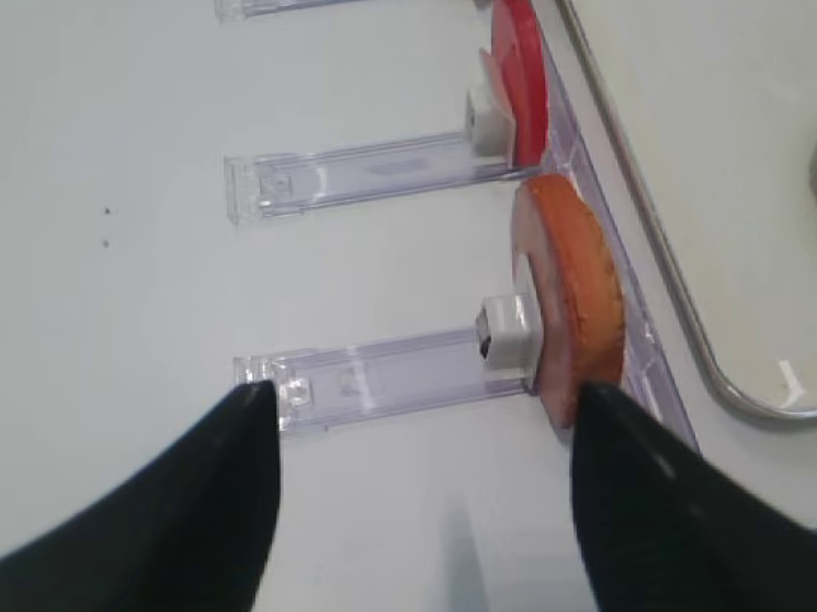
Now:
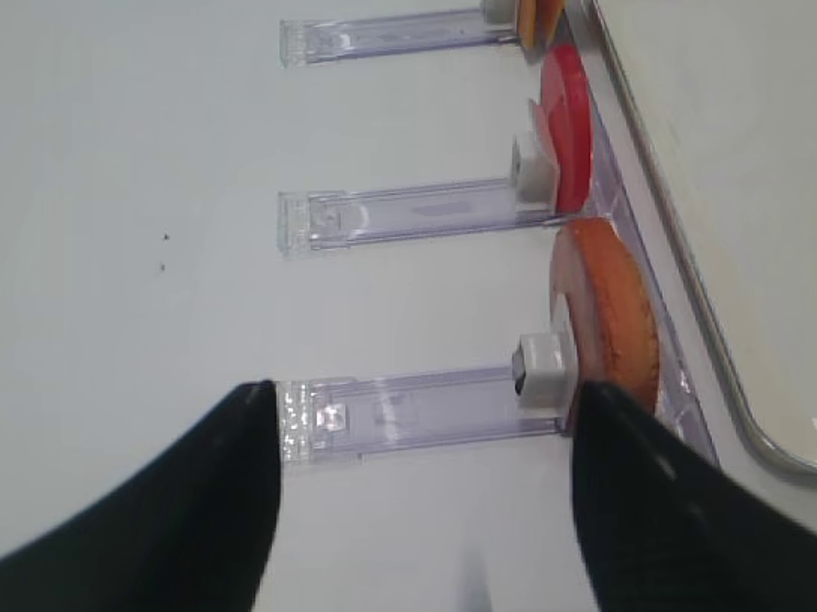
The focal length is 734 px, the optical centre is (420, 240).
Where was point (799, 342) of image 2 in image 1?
[760, 285]
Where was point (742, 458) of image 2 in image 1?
[708, 405]
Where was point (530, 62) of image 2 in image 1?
[480, 6]
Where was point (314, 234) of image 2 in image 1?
[265, 201]
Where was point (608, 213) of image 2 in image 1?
[567, 164]
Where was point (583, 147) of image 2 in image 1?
[539, 98]
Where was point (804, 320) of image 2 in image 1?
[764, 262]
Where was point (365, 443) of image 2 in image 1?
[331, 415]
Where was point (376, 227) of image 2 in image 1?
[332, 190]
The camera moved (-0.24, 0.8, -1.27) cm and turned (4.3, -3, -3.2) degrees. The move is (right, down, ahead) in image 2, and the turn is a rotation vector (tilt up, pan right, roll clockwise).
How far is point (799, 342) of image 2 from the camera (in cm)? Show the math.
Same point in image 1: (760, 285)
Lens distortion: small
Without the rotation = (760, 285) rotated by (-4.3, 3, 3.2) degrees = (806, 363)
Parallax in y = 363 - 342 = 21 px
Pixels from centre = 363 - 240 = 123 px
Depth = (focal length * move down - pixels from centre * move ahead) / parallax = (734 * 0.8 - 123 * (-1.27)) / 21 = (587.2 - (-156.21)) / 21 = 743.41 / 21 = 35.4 cm
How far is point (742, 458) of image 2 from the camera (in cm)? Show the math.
Same point in image 1: (708, 405)
Lens distortion: small
Without the rotation = (708, 405) rotated by (-4.3, 3, 3.2) degrees = (748, 486)
Parallax in y = 486 - 458 = 28 px
Pixels from centre = 486 - 240 = 246 px
Depth = (focal length * move down - pixels from centre * move ahead) / parallax = (734 * 0.8 - 246 * (-1.27)) / 28 = (587.2 - (-312.42)) / 28 = 899.62 / 28 = 32.1 cm
